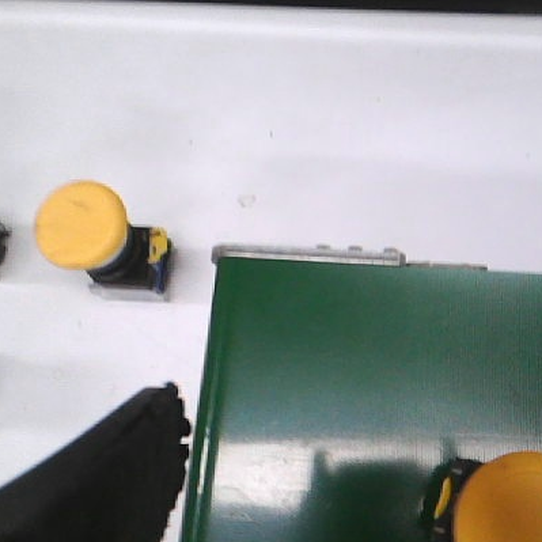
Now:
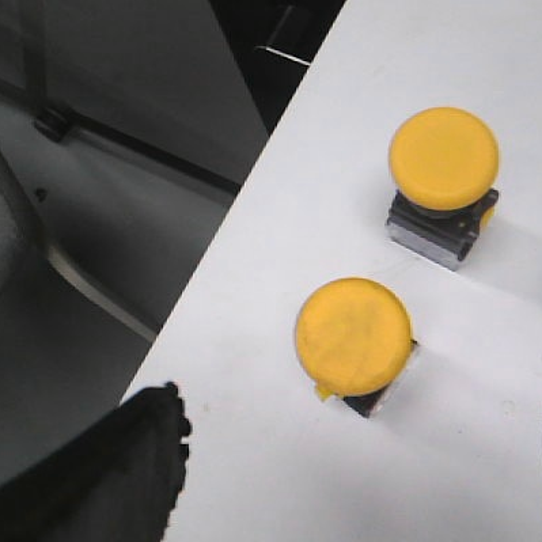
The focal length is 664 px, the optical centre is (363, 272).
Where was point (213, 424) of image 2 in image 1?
out of view
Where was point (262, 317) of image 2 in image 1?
out of view
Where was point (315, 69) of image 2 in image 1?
out of view
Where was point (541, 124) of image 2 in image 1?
[42, 139]
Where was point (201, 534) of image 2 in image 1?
out of view
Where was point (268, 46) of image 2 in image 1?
out of view
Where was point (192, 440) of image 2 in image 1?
out of view
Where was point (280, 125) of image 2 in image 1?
out of view
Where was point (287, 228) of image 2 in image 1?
out of view
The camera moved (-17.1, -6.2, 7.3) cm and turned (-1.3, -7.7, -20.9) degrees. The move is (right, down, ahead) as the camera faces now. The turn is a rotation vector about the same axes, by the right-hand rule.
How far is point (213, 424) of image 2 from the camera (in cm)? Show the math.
Same point in image 1: out of view, so can't triangulate
Estimated depth ~ 28.1 cm
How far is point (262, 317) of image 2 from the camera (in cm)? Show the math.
Same point in image 1: out of view, so can't triangulate
Estimated depth ~ 29.4 cm
